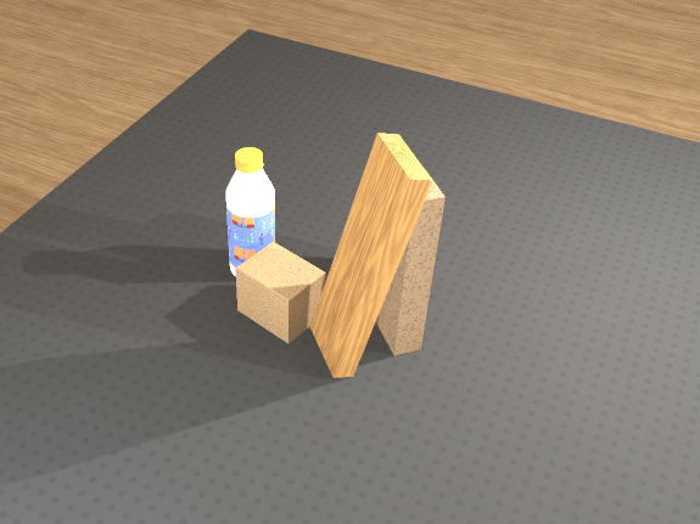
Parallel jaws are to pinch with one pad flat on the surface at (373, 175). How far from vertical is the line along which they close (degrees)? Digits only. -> 76
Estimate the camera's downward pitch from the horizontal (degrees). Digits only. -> 42
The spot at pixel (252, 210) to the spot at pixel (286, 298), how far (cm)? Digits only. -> 11.0
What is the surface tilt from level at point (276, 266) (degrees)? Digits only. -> 0
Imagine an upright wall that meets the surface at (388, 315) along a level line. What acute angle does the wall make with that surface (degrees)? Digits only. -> 0
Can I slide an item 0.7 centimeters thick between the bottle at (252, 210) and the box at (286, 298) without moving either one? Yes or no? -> yes
